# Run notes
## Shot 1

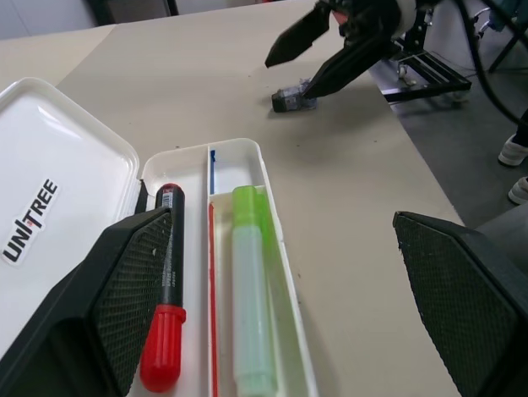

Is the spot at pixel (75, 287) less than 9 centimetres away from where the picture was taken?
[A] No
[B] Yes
[B]
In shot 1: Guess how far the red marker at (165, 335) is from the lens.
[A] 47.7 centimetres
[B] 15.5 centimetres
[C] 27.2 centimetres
[B]
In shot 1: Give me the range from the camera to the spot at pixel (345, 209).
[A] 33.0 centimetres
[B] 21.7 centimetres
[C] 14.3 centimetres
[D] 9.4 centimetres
[B]
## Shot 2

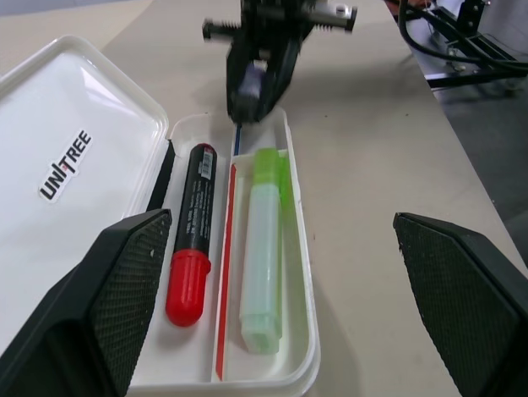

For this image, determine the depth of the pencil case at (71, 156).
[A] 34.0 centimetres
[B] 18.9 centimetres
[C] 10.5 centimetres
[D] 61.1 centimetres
[B]
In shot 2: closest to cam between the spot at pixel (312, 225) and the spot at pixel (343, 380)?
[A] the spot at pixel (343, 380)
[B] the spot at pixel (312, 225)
[A]
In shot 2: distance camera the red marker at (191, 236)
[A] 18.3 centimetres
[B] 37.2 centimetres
[A]
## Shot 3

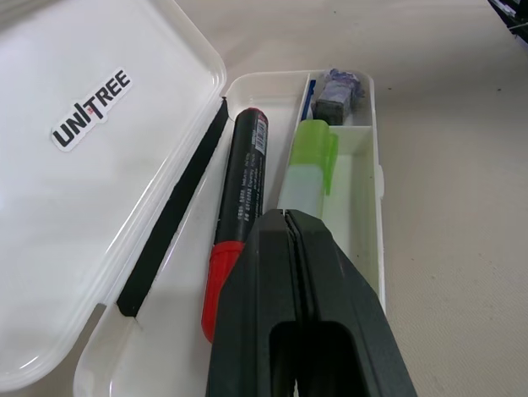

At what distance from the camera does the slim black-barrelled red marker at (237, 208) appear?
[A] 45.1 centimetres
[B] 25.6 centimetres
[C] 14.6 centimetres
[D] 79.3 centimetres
[C]
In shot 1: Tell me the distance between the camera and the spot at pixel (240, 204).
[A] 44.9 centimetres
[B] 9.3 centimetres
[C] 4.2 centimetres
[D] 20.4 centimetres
[D]
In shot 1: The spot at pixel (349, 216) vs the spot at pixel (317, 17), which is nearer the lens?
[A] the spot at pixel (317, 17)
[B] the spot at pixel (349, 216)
[B]
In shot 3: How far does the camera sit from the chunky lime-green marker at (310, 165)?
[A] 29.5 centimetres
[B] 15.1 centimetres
[B]
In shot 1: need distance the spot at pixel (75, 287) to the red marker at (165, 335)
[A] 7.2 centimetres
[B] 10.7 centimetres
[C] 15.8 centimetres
[B]
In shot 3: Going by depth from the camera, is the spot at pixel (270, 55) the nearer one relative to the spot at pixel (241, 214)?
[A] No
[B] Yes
[A]
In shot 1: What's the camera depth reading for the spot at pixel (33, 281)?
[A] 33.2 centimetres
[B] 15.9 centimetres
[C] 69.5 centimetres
[B]
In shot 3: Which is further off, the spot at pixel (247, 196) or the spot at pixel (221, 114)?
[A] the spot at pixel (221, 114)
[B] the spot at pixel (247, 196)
[A]
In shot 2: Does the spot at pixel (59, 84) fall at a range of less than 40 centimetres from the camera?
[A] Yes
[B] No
[A]
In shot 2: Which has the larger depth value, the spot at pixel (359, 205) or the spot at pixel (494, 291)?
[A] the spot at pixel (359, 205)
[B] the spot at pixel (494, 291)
[A]
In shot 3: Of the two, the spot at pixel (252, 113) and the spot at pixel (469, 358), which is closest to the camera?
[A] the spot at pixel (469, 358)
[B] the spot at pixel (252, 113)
[A]
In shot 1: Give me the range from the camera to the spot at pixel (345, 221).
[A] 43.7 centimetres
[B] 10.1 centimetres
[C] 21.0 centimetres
[C]
